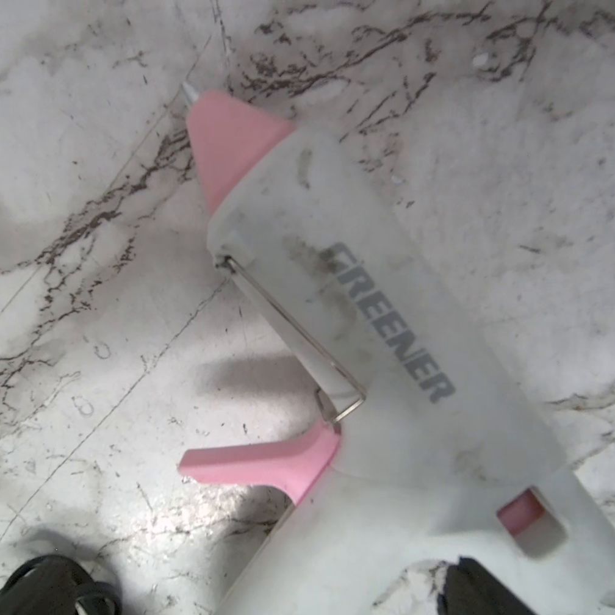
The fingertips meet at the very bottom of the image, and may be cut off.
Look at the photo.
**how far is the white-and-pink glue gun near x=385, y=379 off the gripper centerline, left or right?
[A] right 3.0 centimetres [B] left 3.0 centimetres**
A

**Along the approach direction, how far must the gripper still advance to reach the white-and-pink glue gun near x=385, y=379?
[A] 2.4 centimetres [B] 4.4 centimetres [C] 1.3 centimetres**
A

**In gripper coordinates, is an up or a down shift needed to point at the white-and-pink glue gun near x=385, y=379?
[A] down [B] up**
B

